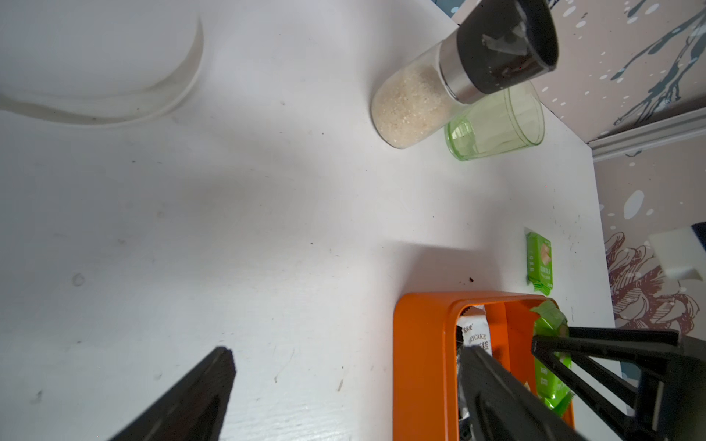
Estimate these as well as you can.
(1) With col = int(2 * x / width), which index would the translucent green cup at (501, 124) get, column 1 or column 0?
Solution: column 1
(2) Once the picture is rotated 180 degrees, which would have the larger top-origin y pixel value, the translucent green cup at (501, 124) or the green packet at (540, 278)?
Solution: the translucent green cup
(3) Would a gripper nudging the green packet at (540, 278) straight to the image's closest side edge push it left or right?
Solution: right
